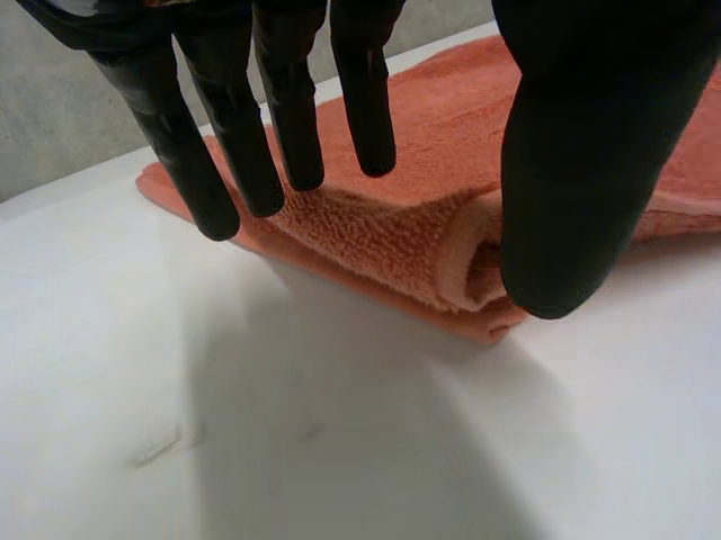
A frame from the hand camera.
Question: Estimate, in the real 3D scene, the distance from the spot at pixel x=55, y=113 to the spot at pixel x=3, y=119. No need to be exact. Say it as you would aloud.
Answer: Two inches

Question: What depth does the camera see the spot at pixel x=461, y=20 at? No need to be exact. Say it as you would aloud.
Answer: Twenty-seven inches

Question: Where along the depth axis is the spot at pixel x=3, y=119, counting from the camera? No need to be exact. Say it as you would aloud.
Answer: Twenty-two inches

Question: checking depth order, the spot at pixel x=2, y=254 or the spot at pixel x=99, y=149 nearer the camera?
Answer: The spot at pixel x=2, y=254

Question: distance camera the spot at pixel x=393, y=59
No need to be exact. Say it as you would aloud.
Answer: Twenty-six inches

